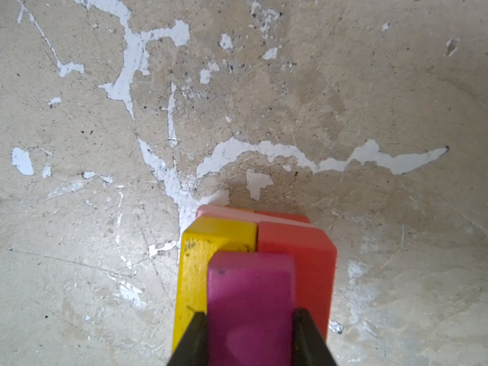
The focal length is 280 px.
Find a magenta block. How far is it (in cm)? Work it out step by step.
Position in the image: (252, 280)
Edge pixels: (208, 335), (292, 335)
Size in pixels = 292 - 208 = 84 px
True size: about 2.6 cm
Depth = focal length * true size / size in pixels = 280 * 2.6 / 84 = 8.7 cm
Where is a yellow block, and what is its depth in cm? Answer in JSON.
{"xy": [212, 235], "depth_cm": 10.8}
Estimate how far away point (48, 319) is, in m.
0.173
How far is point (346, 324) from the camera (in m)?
0.166
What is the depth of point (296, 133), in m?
0.163
